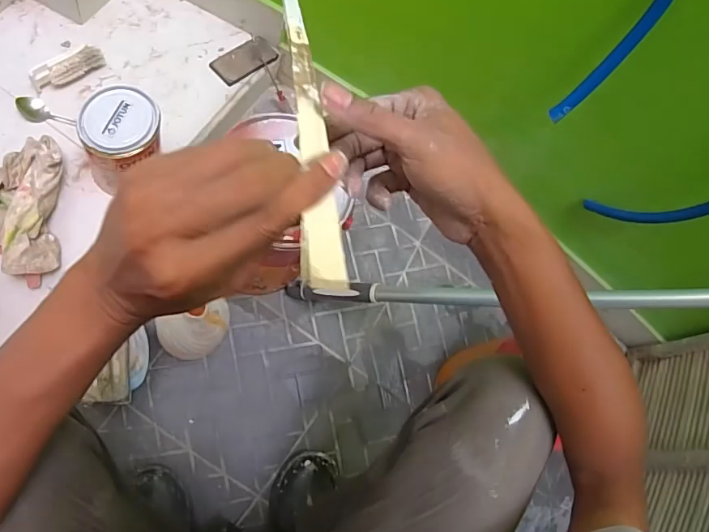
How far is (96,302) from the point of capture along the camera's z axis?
24.6cm

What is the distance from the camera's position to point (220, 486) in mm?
669

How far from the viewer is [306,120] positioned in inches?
11.16

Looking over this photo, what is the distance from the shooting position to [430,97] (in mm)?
311

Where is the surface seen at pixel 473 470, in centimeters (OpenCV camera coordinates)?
(10.2, 16.1, 36.9)

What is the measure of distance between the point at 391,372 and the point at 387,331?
6.8 centimetres

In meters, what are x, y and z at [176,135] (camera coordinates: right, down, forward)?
(-0.273, -0.204, 0.721)

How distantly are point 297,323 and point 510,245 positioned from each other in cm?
51.4

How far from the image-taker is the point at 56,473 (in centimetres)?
29.1

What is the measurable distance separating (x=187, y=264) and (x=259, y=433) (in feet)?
1.91

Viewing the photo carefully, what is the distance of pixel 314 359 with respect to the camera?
780mm

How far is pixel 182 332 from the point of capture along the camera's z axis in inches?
22.10

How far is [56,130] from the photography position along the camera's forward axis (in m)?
0.66

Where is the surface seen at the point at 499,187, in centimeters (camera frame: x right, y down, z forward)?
(9.2, -4.6, 29.9)

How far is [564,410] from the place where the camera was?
1.162ft
